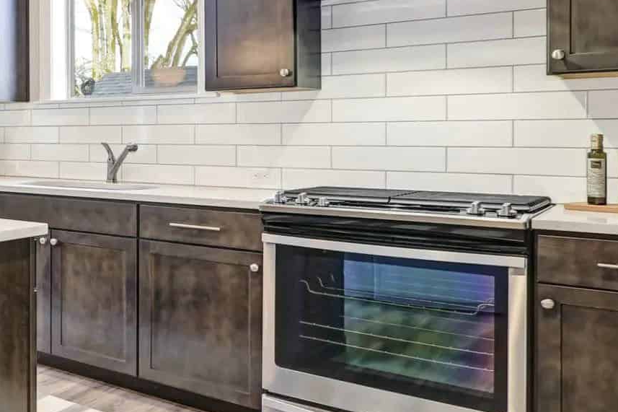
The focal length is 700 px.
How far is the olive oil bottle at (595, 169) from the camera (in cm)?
248.6
